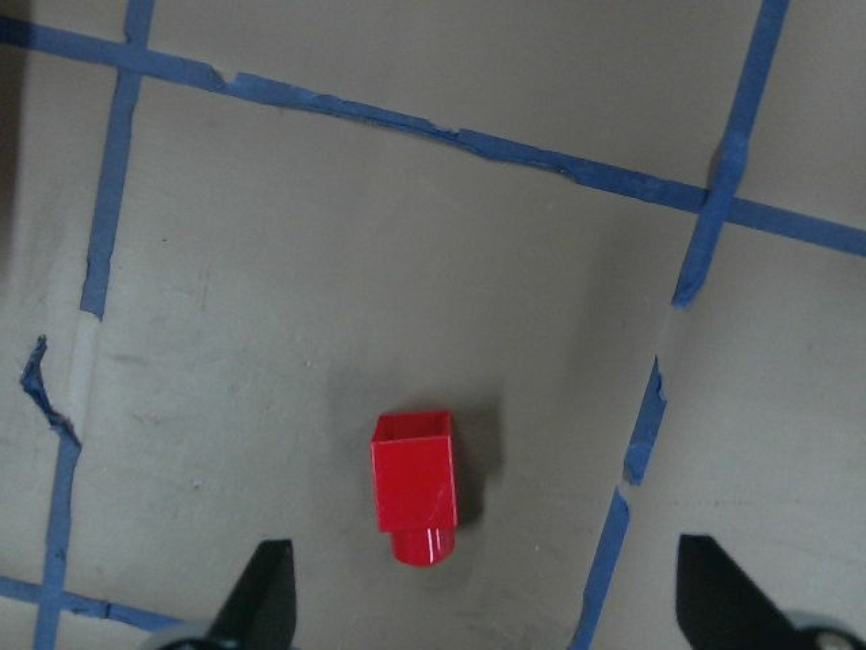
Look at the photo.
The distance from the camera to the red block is 9 inches.
